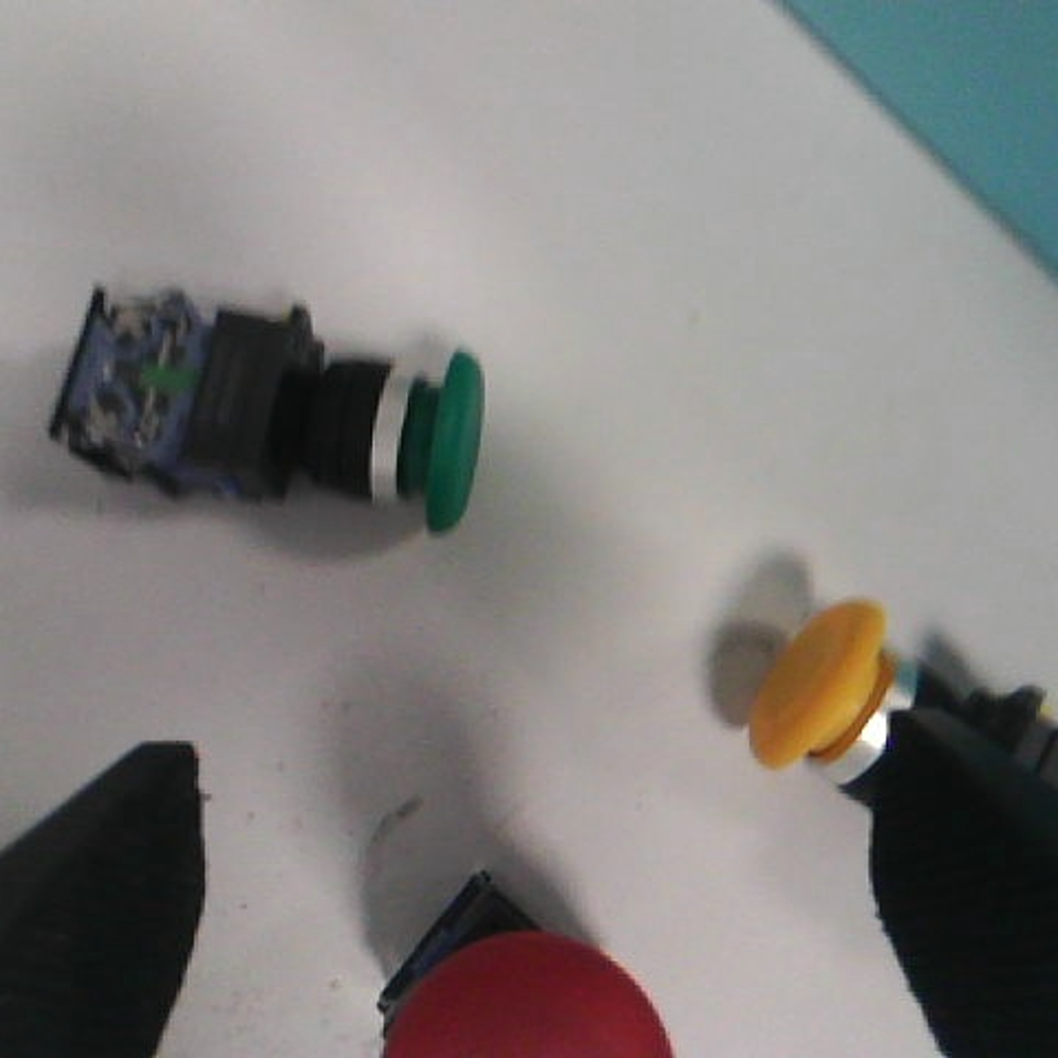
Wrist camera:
Q: please estimate depth for the yellow button at (816, 693)
In meters, please.
A: The yellow button at (816, 693) sits about 0.197 m away.
Q: real length of the yellow button at (816, 693)? In meters, please.
A: That's around 0.036 m.
